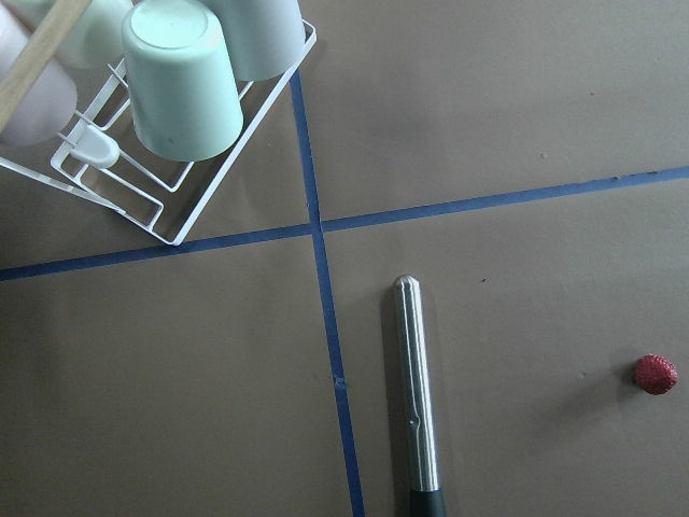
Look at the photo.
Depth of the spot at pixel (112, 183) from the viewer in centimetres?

around 43.5 cm

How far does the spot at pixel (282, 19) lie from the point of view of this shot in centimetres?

around 32.3 cm

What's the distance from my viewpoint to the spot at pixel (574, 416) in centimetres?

around 42.0 cm

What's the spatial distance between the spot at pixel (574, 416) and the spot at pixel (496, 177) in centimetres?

around 21.3 cm

